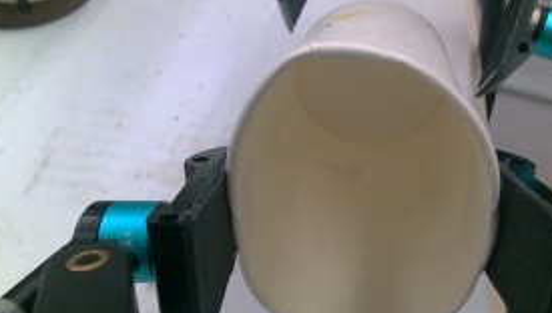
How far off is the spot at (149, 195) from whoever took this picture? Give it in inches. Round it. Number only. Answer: 10
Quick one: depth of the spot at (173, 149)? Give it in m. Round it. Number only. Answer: 0.28
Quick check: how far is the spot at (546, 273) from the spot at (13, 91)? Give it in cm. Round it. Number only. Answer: 32
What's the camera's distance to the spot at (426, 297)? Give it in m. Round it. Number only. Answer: 0.10
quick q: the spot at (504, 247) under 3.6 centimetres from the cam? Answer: Nope.
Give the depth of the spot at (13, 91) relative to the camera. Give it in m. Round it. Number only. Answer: 0.30
